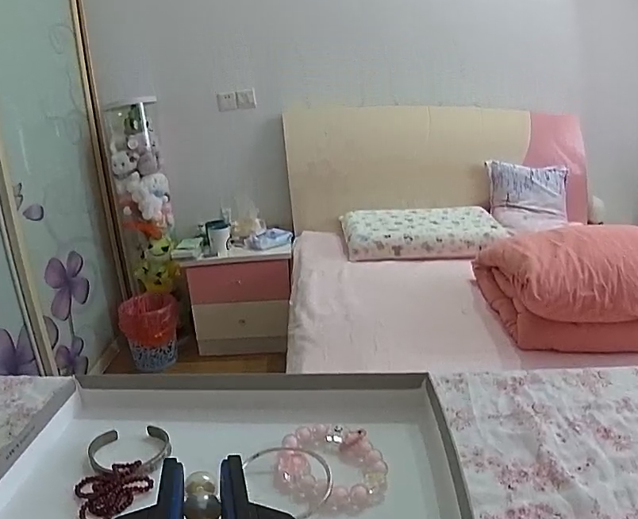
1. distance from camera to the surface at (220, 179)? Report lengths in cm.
It's 227.8 centimetres away.
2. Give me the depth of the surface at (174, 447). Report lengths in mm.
It's roughly 354 millimetres from the lens.
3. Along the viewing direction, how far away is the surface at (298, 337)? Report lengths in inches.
About 51.2 inches from the camera.
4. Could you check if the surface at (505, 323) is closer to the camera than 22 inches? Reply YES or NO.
NO.
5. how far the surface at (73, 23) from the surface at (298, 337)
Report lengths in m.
Estimated: 1.867 metres.
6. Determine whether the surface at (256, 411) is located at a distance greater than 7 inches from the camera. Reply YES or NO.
YES.
